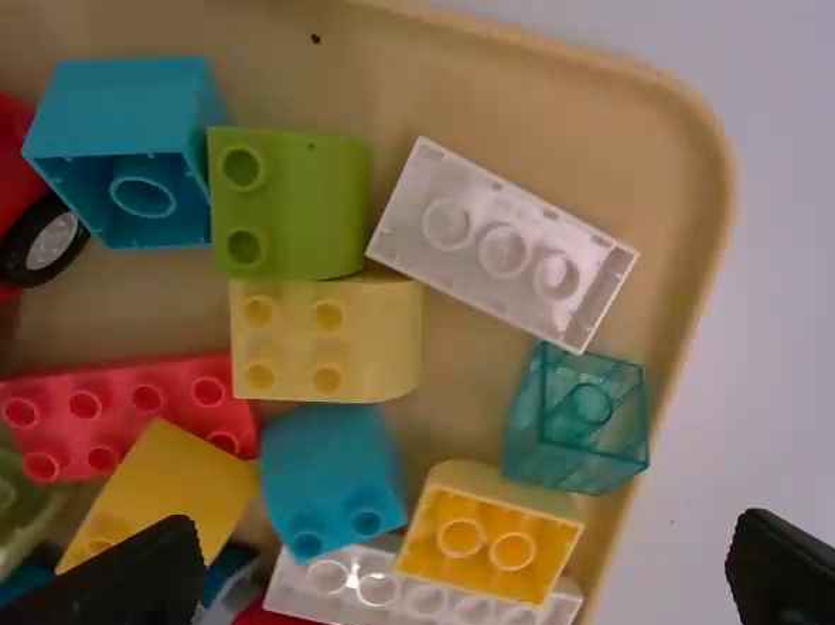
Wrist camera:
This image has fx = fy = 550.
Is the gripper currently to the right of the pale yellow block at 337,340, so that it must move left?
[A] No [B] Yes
[B] Yes

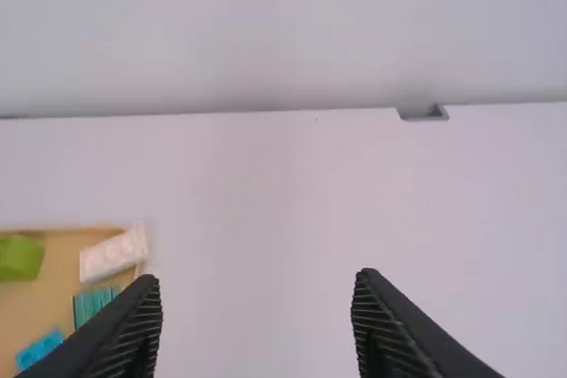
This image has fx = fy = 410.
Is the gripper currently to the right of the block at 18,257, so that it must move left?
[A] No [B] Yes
[B] Yes

